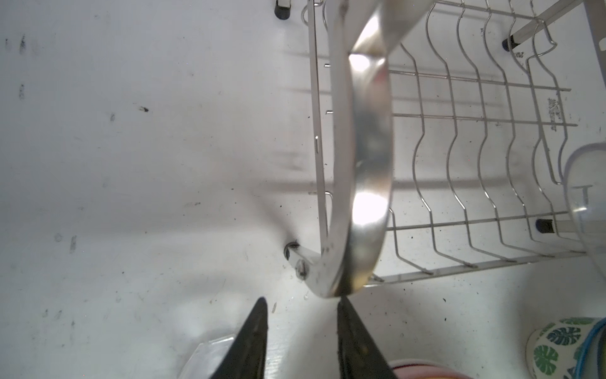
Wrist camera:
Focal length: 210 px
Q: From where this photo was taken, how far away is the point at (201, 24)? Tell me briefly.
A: About 20.3 centimetres from the camera.
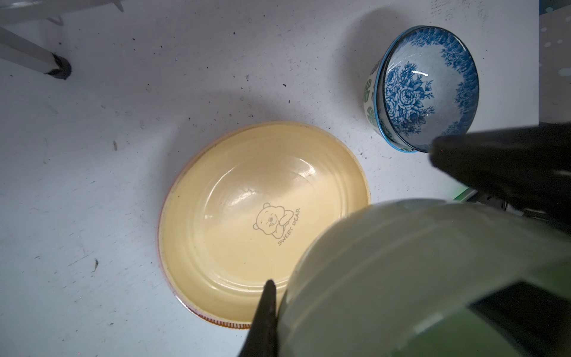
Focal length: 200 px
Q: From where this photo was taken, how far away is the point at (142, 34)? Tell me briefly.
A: About 17.6 centimetres from the camera.
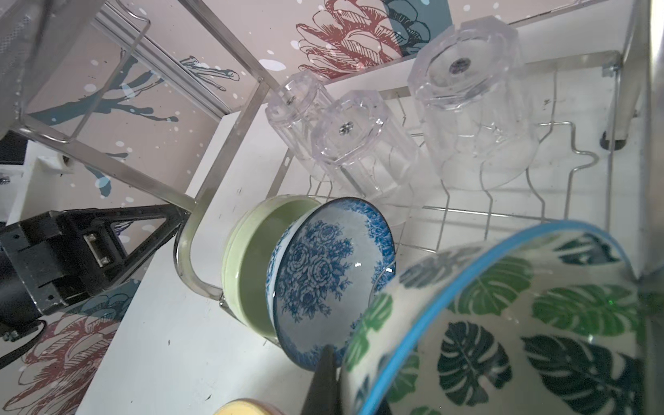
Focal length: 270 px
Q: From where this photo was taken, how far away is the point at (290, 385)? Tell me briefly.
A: About 30.5 centimetres from the camera.
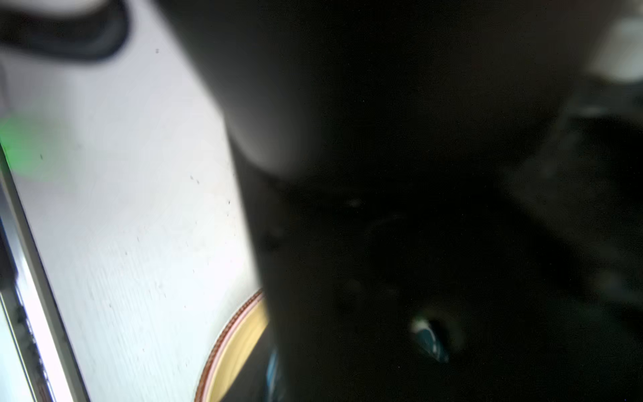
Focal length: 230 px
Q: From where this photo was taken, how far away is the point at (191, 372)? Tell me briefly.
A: About 20.1 centimetres from the camera.
